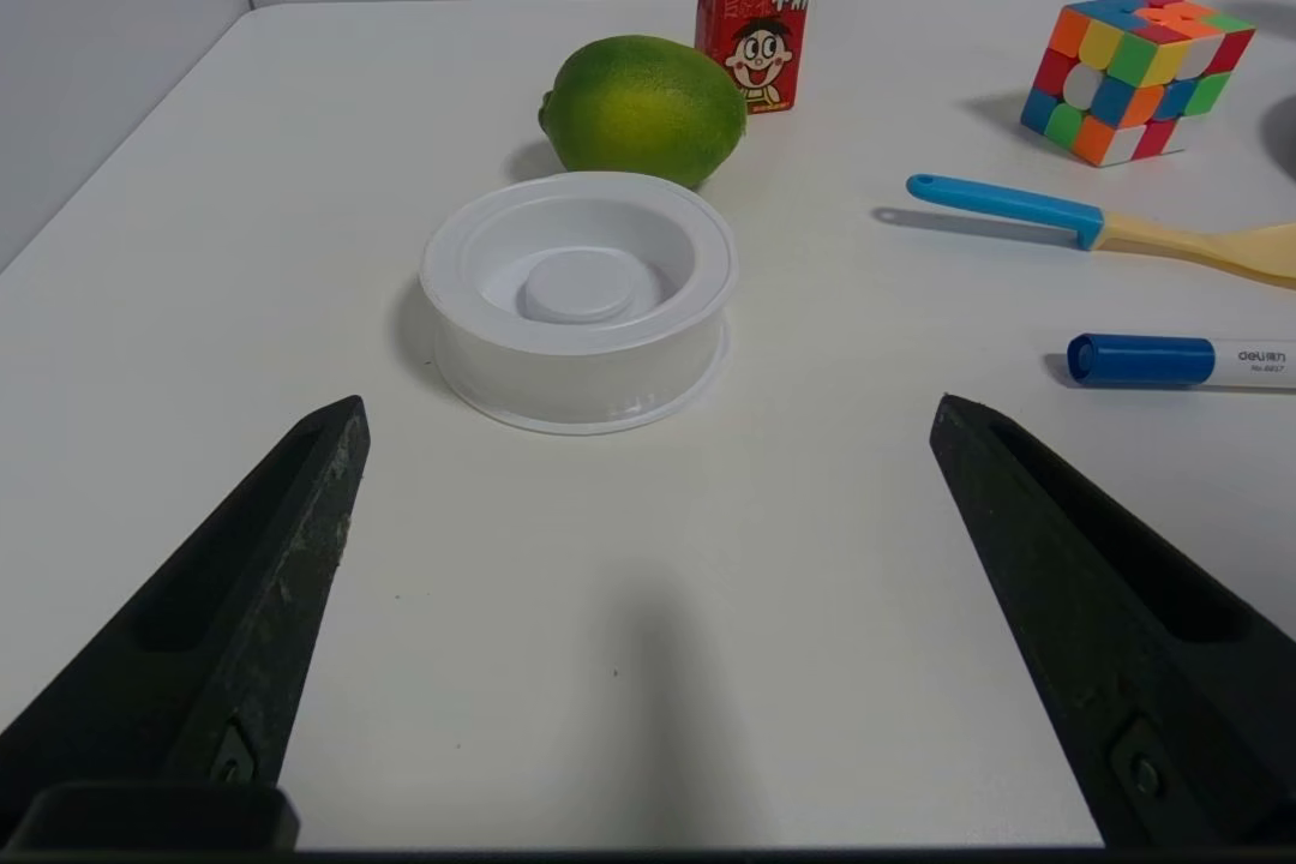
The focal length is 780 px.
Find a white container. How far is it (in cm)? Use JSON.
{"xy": [579, 268], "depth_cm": 27.8}
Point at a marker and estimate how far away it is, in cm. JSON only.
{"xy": [1111, 361], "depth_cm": 24.6}
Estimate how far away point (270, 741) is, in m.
0.083
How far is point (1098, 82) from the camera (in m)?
0.349
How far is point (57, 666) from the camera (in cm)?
19.6
